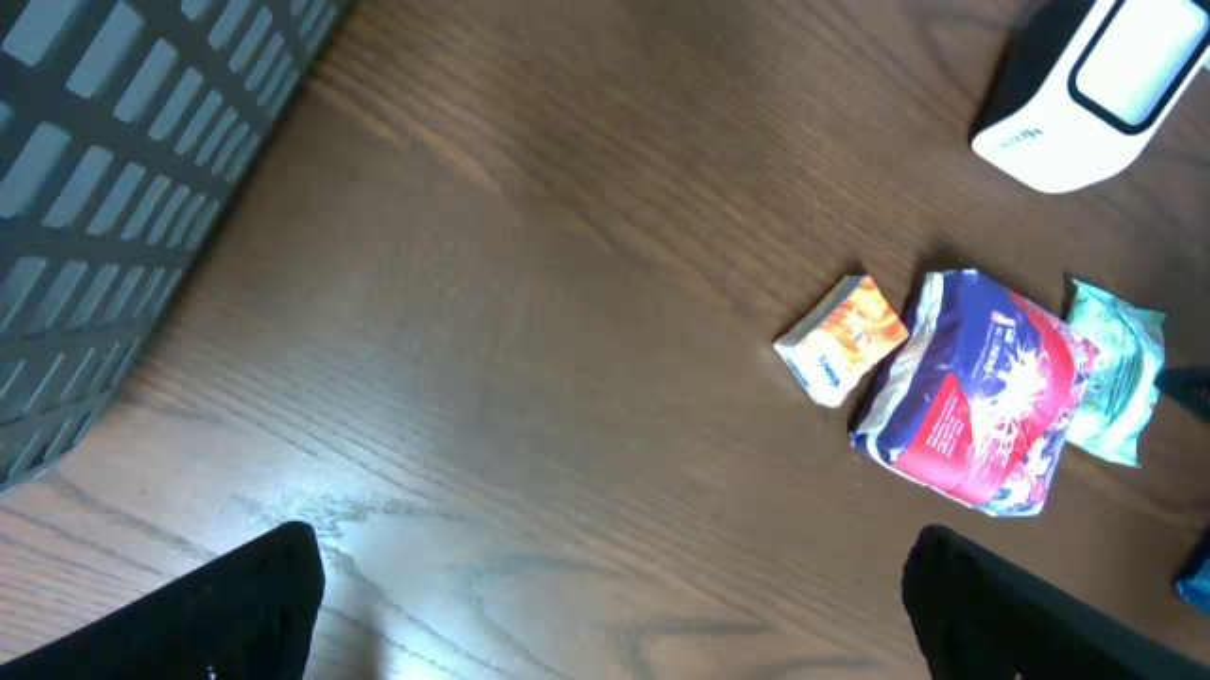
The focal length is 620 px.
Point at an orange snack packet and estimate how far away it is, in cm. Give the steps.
Location: (851, 331)
Edge pixels: (800, 380), (884, 301)
Apparent size = √((884 − 800)² + (380 − 301)²) = 115 px
Actual size ≈ 7.3 cm
Distance = focal length × actual size ÷ apparent size = 620 × 7.3 ÷ 115 = 39.4 cm
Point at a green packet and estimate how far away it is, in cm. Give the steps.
Location: (1106, 320)
Edge pixels: (1115, 297), (1115, 461)
Apparent size = 461 − 297 = 164 px
Actual size ≈ 12.1 cm
Distance = focal length × actual size ÷ apparent size = 620 × 12.1 ÷ 164 = 45.7 cm
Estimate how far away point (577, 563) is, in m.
0.38
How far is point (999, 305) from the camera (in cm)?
38.2
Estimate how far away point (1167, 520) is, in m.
0.49
